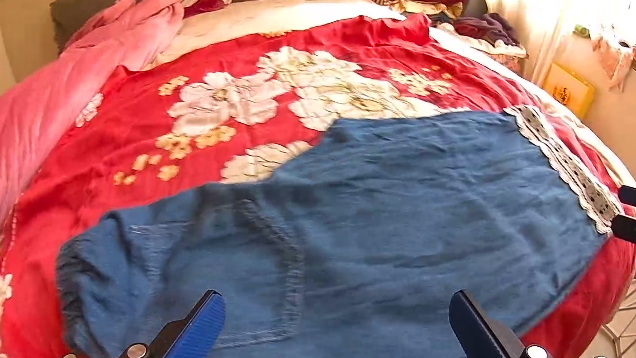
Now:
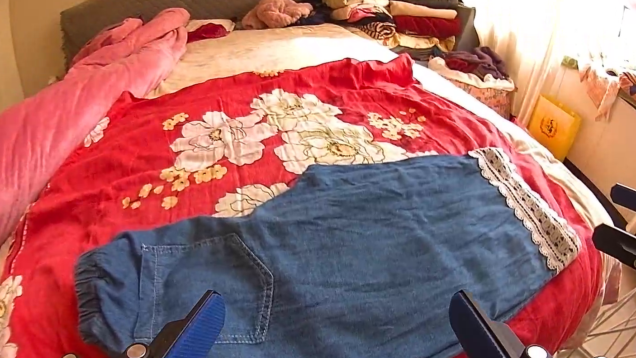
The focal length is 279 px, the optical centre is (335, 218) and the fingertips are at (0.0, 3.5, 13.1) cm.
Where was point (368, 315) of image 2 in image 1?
[427, 297]
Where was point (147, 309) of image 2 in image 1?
[142, 310]
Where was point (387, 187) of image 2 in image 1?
[428, 142]
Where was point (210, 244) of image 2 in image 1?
[217, 217]
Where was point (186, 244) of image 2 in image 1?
[187, 220]
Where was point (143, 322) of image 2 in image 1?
[138, 327]
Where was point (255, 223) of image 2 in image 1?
[275, 188]
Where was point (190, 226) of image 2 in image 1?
[193, 197]
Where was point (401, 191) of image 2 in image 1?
[444, 147]
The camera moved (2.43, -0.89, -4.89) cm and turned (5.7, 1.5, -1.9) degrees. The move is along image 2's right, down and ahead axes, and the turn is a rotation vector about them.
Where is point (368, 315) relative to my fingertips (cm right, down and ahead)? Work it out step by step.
Same point in image 1: (427, 297)
Lens distortion: small
Without the rotation = (427, 297) rotated by (-5.7, -1.5, 1.9) degrees = (419, 330)
Parallax in x = 419 - 368 = 51 px
Pixels from centre = 419 - 335 = 84 px
Depth = (focal length * move right - pixels from centre * move ahead) / parallax = (279 * 2.43 - 84 * (-4.89)) / 51 = (677.97 - (-410.76)) / 51 = 1088.73 / 51 = 21.3 cm
Right of the camera: about 2.7 cm
Down from the camera: about 7.9 cm
From the fingertips = (right, down, depth) - fingertips = (2.7, 7.9, 21.3) - (0.0, 3.5, 13.1) = (2.7, 4.4, 8.2) cm
Between the fingers? no
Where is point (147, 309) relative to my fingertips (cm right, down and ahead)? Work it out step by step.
Same point in image 1: (142, 310)
Lens distortion: too large to triangulate
Depth by eye: about 16.7 cm
Right of the camera: about -14.1 cm
Down from the camera: about 6.9 cm
From the fingertips = (right, down, depth) - fingertips = (-14.1, 6.9, 16.7) - (0.0, 3.5, 13.1) = (-14.1, 3.4, 3.6) cm
Between the fingers? no
